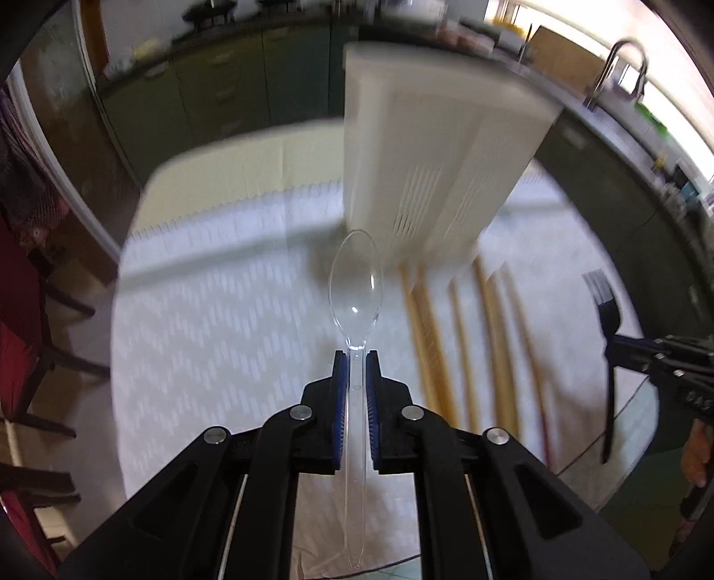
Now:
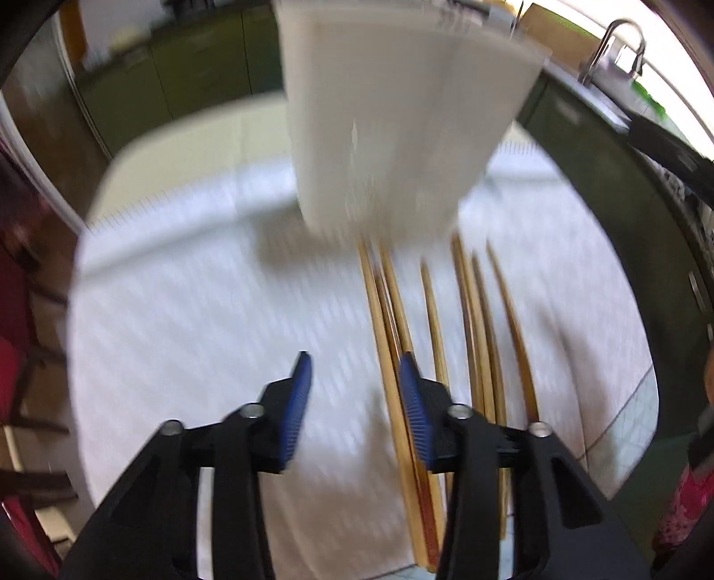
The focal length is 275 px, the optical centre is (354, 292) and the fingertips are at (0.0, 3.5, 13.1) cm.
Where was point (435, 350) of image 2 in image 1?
[463, 358]
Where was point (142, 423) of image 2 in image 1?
[193, 420]
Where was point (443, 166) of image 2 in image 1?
[472, 200]
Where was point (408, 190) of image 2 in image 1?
[441, 220]
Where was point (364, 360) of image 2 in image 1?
[406, 366]
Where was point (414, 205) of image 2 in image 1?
[444, 233]
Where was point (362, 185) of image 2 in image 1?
[407, 216]
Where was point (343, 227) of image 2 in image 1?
[388, 251]
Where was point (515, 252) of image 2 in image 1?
[527, 274]
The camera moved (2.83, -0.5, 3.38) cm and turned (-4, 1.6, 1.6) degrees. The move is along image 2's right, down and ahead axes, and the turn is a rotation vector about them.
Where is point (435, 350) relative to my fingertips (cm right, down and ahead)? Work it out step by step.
Match in image 1: (463, 358)
Lens distortion: too large to triangulate
Estimated depth ≈ 17.9 cm
Right of the camera ≈ 5.5 cm
Down from the camera ≈ 3.9 cm
From the fingertips = (right, down, depth) − fingertips = (5.5, 3.9, 17.9) − (0.0, 3.5, 13.1) = (5.5, 0.4, 4.8) cm
Is that point where the fingertips would close? no
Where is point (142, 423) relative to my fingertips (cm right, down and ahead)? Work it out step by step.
Match in image 1: (193, 420)
Lens distortion: too large to triangulate
Estimated depth ≈ 13.9 cm
Right of the camera ≈ -15.6 cm
Down from the camera ≈ 9.6 cm
From the fingertips = (right, down, depth) − fingertips = (-15.6, 9.6, 13.9) − (0.0, 3.5, 13.1) = (-15.6, 6.1, 0.8) cm
Is that point where the fingertips would close? no
